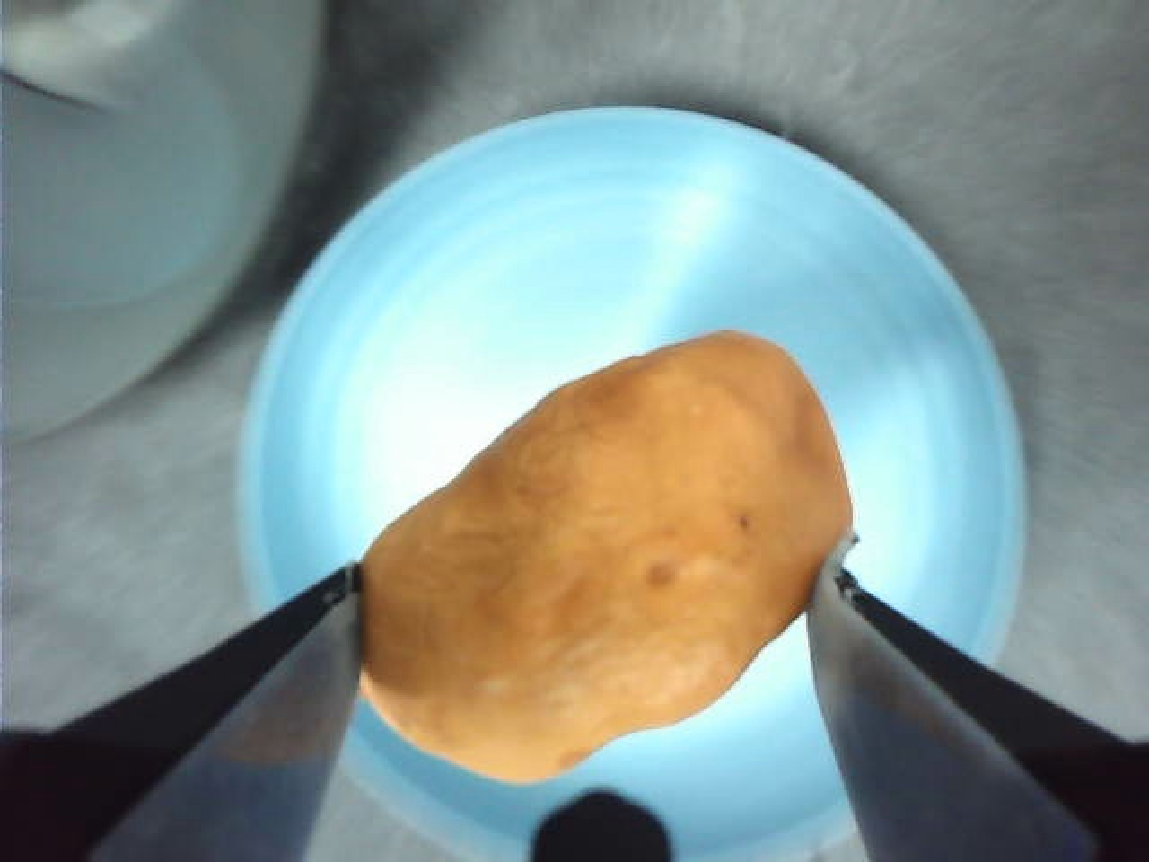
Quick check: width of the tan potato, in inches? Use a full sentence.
The width of the tan potato is 1.9 inches.
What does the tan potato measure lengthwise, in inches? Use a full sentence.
A ruler laid along the tan potato would read about 3.2 inches.
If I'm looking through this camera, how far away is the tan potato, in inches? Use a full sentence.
The tan potato appears at a camera distance of 4.2 inches.
